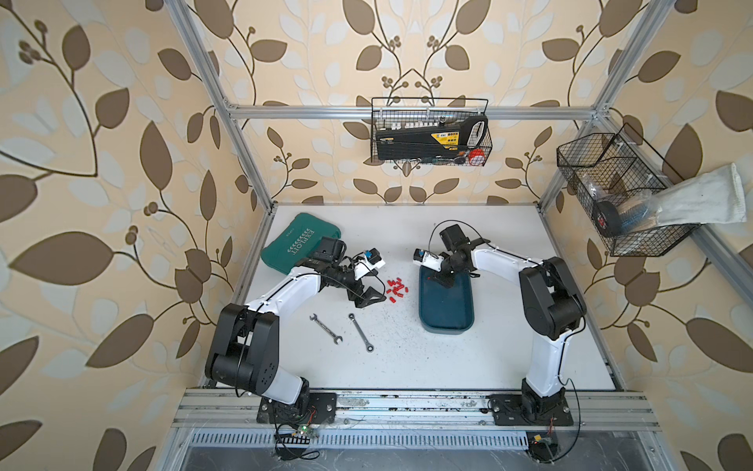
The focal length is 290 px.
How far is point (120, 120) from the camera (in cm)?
59.7
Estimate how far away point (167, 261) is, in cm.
72.1
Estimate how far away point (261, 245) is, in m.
1.131
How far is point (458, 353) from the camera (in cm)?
85.2
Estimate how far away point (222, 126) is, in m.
0.956
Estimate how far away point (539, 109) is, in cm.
92.9
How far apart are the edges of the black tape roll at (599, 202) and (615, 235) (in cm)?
8.5
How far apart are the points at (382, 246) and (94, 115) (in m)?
0.800
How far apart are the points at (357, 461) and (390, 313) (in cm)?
38.2
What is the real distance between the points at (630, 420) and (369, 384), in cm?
68.6
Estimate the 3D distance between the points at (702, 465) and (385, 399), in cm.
71.2
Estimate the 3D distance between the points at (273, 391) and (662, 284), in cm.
95.1
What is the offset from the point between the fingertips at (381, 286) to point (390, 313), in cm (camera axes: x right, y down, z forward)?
3.0, 10.3, 8.3
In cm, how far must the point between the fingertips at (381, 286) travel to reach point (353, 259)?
14.3
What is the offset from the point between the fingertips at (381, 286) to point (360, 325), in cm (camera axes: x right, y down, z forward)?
-6.5, 13.1, 5.8
